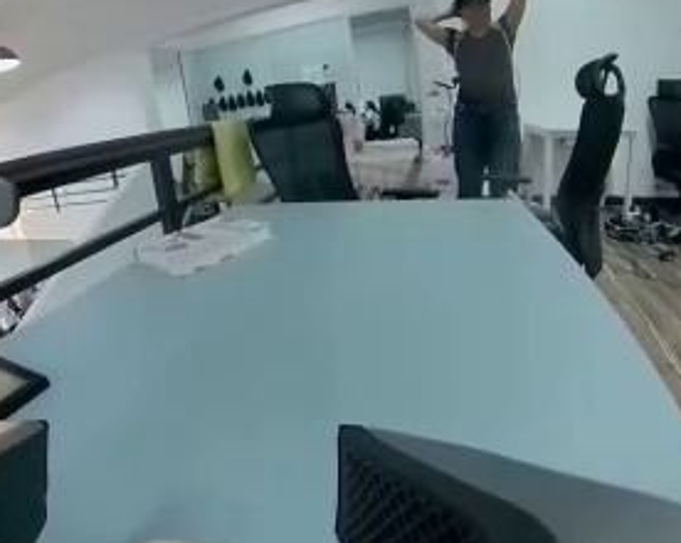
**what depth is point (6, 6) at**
2894 mm.

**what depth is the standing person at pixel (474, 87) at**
1946 mm.

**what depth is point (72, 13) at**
3307 mm.

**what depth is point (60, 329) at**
422 mm.

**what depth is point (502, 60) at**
1862 mm.

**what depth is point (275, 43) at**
4731 mm.

